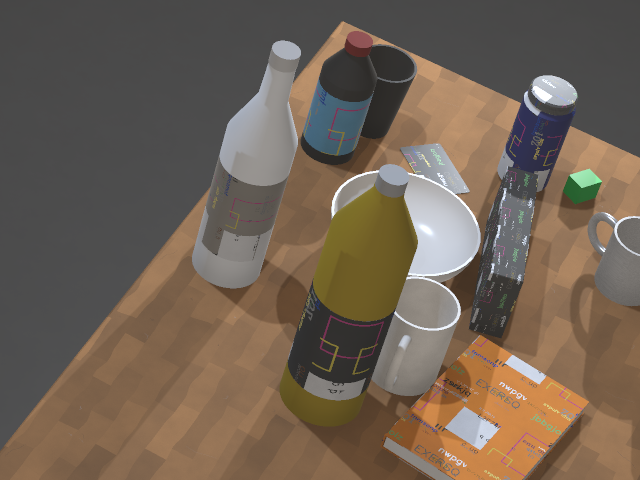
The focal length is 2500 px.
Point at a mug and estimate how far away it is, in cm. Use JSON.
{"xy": [618, 259], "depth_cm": 278.5}
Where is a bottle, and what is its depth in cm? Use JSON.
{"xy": [351, 303], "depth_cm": 245.5}
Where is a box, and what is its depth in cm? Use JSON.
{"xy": [504, 252], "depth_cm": 270.0}
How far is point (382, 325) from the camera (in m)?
2.490
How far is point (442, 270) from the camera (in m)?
2.772
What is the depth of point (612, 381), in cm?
272.1
